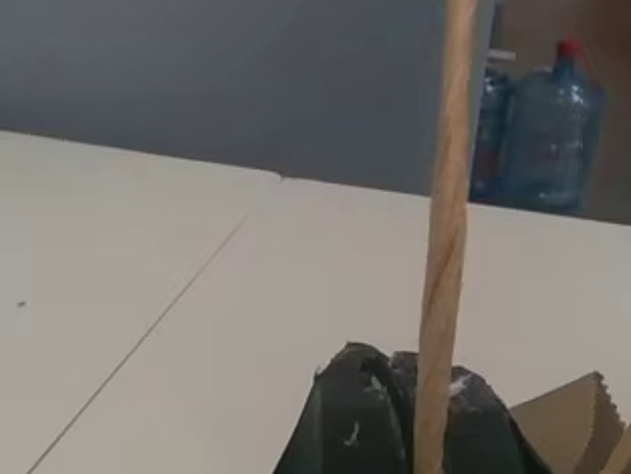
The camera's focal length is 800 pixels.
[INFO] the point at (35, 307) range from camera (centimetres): 49.3
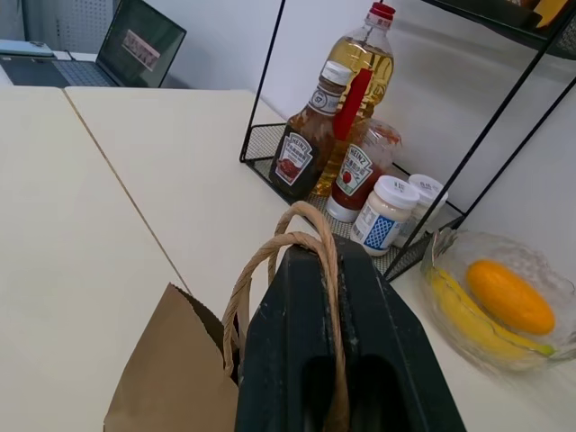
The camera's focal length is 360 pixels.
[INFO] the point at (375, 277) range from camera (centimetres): 7.1
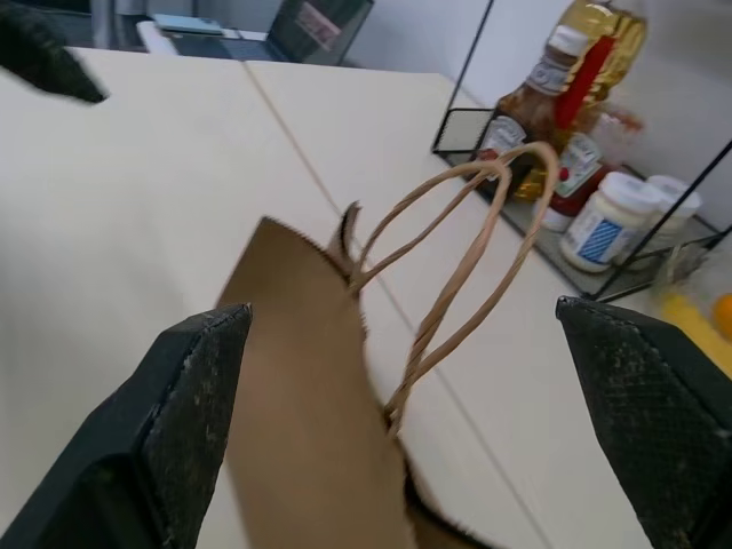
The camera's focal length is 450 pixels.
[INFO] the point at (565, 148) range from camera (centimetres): 52.0
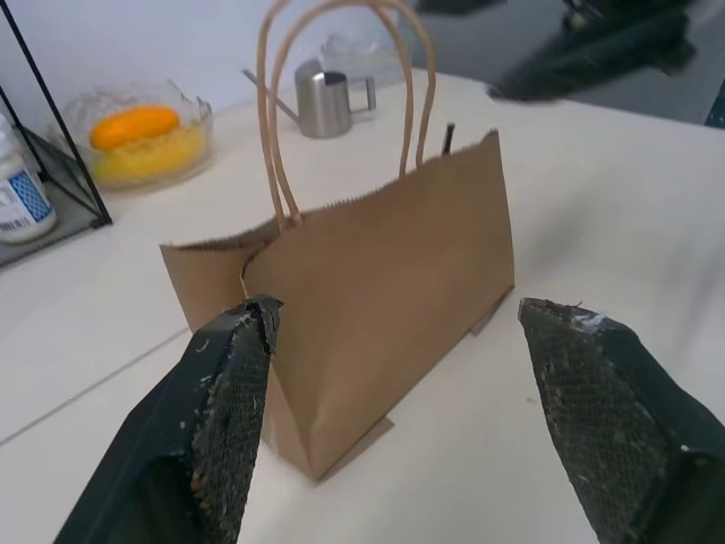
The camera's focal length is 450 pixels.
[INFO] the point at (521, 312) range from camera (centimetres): 10.7
